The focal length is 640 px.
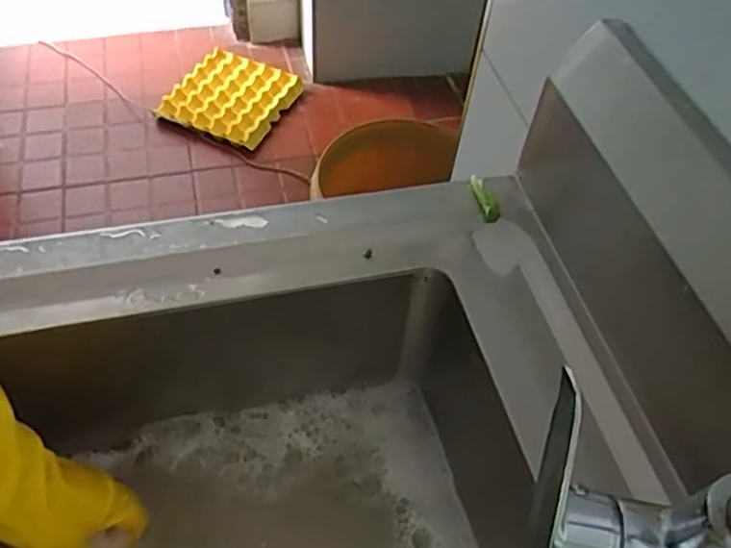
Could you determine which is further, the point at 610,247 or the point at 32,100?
the point at 32,100

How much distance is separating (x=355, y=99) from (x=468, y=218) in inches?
50.85

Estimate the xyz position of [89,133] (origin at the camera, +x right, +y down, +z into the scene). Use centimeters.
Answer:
(-66.0, -33.7, 153.8)

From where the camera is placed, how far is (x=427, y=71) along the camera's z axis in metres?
1.740

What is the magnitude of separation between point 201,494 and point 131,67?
4.510 ft

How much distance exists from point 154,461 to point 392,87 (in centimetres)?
144.4

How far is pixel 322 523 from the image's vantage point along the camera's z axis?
0.529m

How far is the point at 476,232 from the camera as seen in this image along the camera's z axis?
1.583 ft

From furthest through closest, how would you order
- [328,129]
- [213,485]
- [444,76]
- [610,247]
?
1. [444,76]
2. [328,129]
3. [213,485]
4. [610,247]

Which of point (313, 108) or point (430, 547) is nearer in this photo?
point (430, 547)

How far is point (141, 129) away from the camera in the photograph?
5.075ft

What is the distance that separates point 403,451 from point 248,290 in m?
0.221

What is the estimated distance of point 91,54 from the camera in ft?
5.455

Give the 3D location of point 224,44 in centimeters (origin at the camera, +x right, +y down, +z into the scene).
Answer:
(-38.6, -62.8, 176.0)

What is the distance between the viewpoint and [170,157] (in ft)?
4.973

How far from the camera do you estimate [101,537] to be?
1.580ft

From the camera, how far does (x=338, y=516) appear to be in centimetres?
53.3

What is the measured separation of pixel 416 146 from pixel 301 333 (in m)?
0.637

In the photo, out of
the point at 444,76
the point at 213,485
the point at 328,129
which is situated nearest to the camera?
the point at 213,485

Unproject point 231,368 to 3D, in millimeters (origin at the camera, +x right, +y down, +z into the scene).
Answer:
(-127, 90, 608)

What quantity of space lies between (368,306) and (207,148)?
1.104 metres

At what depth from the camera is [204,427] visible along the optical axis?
565mm

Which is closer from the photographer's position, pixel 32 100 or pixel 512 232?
pixel 512 232
